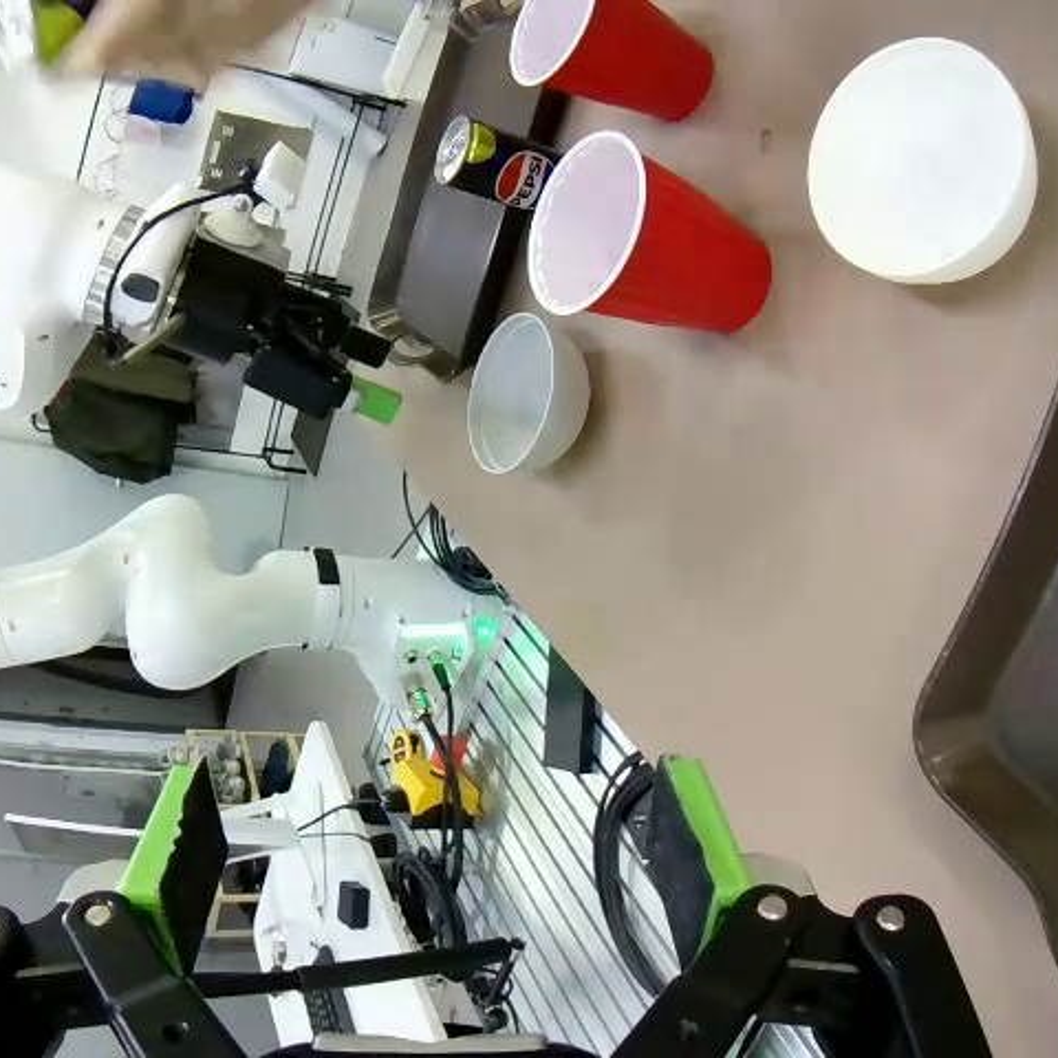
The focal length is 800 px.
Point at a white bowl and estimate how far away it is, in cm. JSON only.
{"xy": [523, 375], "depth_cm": 60.3}
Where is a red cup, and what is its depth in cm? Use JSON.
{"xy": [616, 54], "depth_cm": 39.4}
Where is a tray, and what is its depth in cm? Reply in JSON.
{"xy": [1017, 710], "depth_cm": 24.2}
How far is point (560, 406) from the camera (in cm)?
51.7
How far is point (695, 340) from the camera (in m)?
0.442
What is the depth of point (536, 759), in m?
0.796
